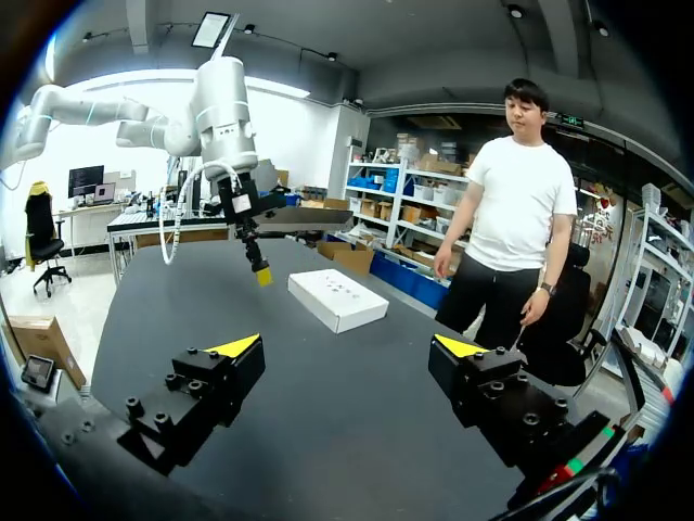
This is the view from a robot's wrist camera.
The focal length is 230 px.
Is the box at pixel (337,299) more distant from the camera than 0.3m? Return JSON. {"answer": true}
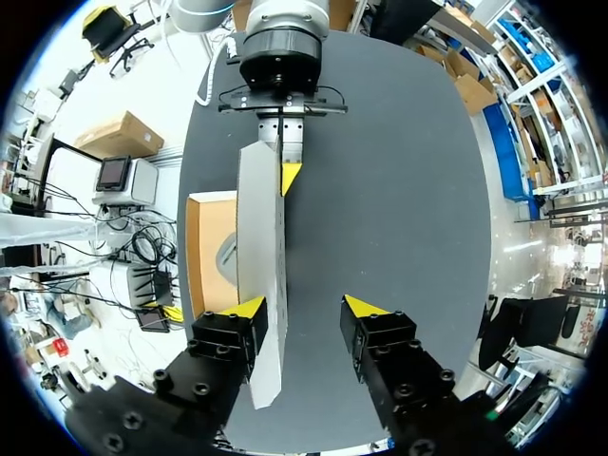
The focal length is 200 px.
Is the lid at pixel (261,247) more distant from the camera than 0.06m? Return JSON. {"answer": true}
